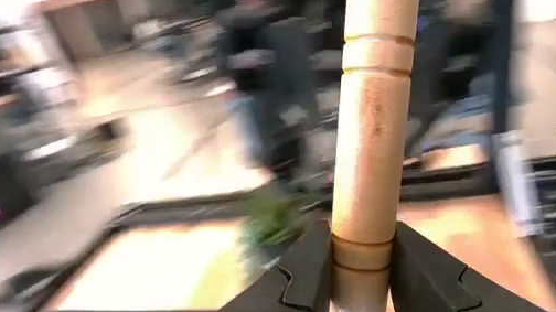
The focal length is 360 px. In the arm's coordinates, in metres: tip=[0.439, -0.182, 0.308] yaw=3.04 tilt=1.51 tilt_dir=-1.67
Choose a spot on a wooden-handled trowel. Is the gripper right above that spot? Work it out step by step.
Wooden-handled trowel: pixel (373, 124)
Going straight down, the gripper lands at: (358, 243)
Gap right in the image ~ 0.007 m
Gap up in the image ~ -0.006 m, ignoring height (the point only appears above the landing spot because of the viewpoint)
Image right, in the arm's axes = (cos(yaw), sin(yaw)) = (cos(3.04), sin(3.04)) = (-0.995, 0.101)
Image up, in the arm's axes = (-sin(yaw), cos(yaw)) = (-0.101, -0.995)
Move = gap right * image right + gap up * image up = 0.007 * (-0.995, 0.101) + (-0.006) * (-0.101, -0.995) = (-0.006, 0.007) m
Target = tip + move = (0.439, -0.182) + (-0.006, 0.007) = (0.433, -0.175) m
Distance to move = sqrt((-0.006)**2 + 0.007**2) = 0.009 m
Lined up (within 0.02 m)? 0.009 < 0.02, so yes
